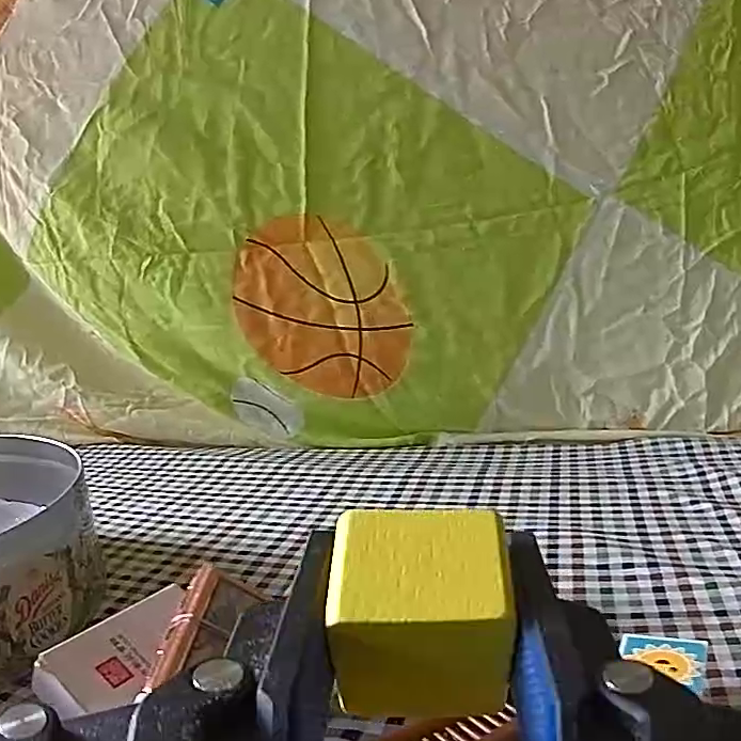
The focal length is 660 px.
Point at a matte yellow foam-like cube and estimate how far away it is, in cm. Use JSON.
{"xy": [419, 607], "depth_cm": 9.2}
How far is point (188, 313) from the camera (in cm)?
55.8
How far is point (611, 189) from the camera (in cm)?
50.7
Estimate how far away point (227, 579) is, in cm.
24.7
